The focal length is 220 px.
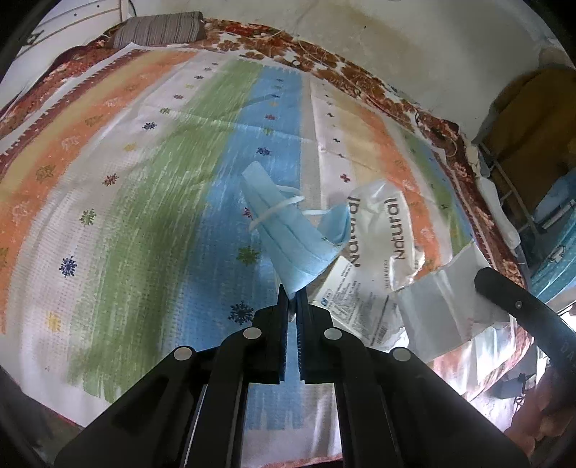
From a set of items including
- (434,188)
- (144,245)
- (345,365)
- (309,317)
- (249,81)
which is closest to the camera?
(345,365)

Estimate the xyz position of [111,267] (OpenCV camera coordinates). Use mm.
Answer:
(-171, 28, 158)

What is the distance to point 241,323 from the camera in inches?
7.34

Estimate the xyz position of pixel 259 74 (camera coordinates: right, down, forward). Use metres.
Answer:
(-0.088, -0.450, 0.483)

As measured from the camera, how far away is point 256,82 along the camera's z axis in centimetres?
44.6

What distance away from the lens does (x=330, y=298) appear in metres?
0.201

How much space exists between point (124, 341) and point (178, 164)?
0.709ft

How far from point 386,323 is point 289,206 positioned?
176 mm

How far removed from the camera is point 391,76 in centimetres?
77.3

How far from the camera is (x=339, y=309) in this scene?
19.9 centimetres

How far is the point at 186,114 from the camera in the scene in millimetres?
301

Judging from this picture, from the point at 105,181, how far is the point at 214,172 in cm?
14.6

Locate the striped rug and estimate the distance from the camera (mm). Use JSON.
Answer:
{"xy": [151, 202], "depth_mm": 208}

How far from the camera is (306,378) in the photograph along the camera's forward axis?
0.064m

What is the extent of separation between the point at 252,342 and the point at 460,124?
1.456 metres

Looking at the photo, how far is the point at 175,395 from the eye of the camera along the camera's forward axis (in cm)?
4.6

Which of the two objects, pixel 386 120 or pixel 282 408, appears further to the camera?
pixel 386 120

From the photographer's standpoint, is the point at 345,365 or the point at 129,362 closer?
the point at 345,365

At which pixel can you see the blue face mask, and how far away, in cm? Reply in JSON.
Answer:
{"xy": [288, 234], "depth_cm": 10.4}
